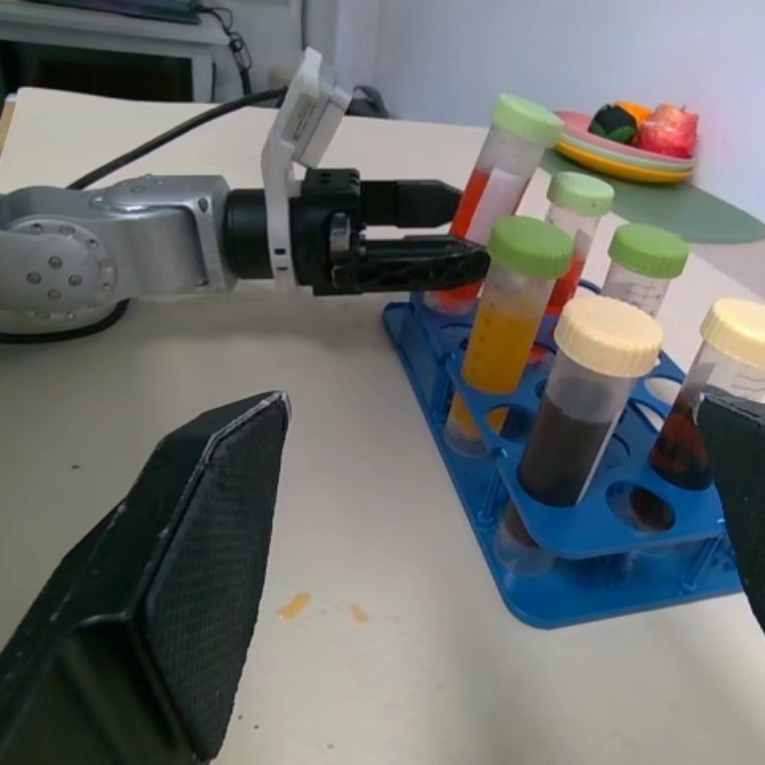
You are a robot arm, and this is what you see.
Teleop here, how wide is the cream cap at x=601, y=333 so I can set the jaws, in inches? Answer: 1.3 in
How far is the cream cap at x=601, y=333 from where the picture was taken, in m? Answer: 0.201 m
